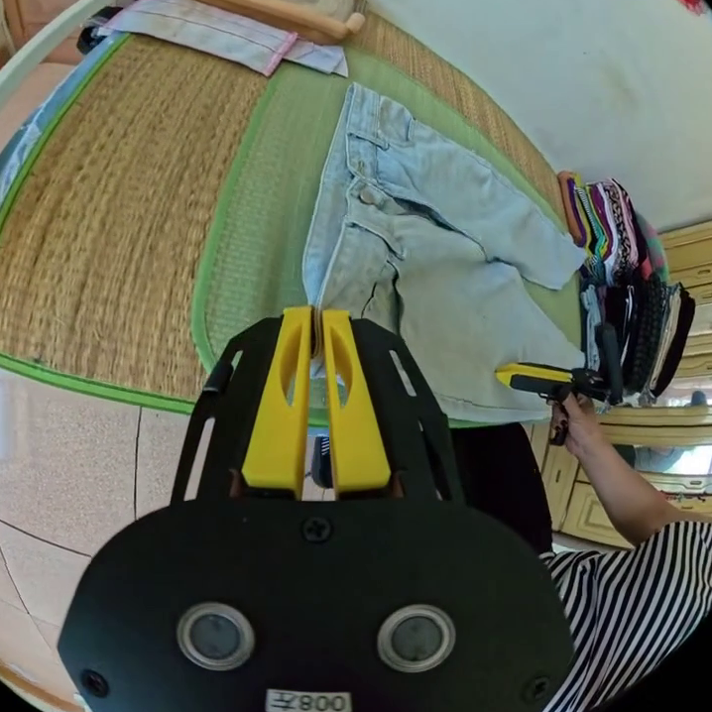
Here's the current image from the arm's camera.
[request] From where the camera stands, is the spot at 198,140 or the spot at 477,541 closer? Format: JSON
[reply] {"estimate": "spot at 477,541"}
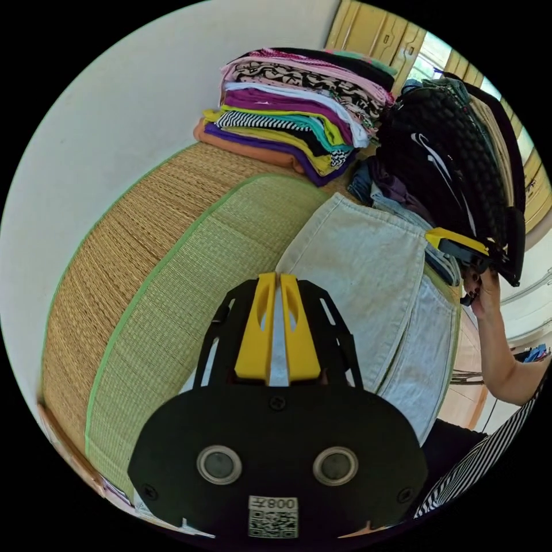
[request] From where the camera stands, is the spot at 232,274 or the spot at 241,218 closer? Format: JSON
[reply] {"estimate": "spot at 232,274"}
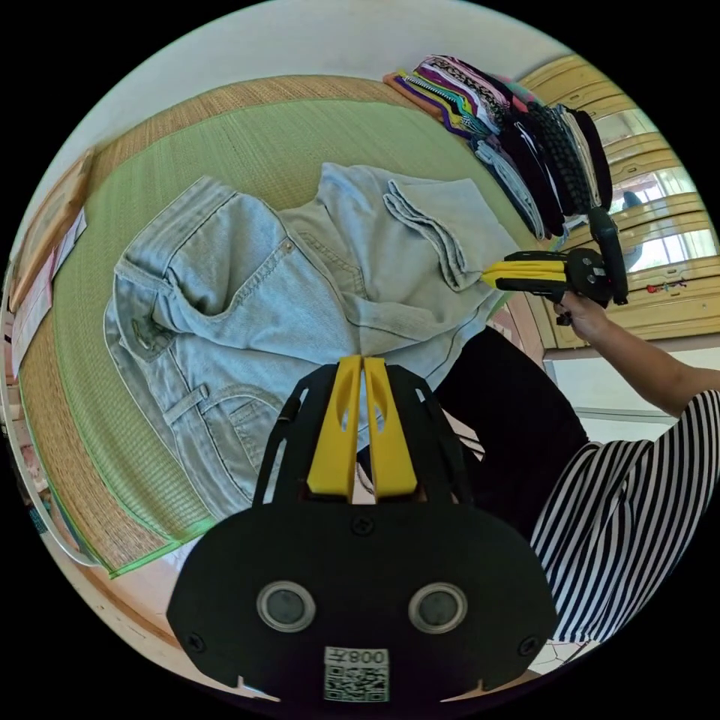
[request] From where the camera stands, is the spot at 402,253 or the spot at 252,367 closer? Format: JSON
[reply] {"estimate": "spot at 252,367"}
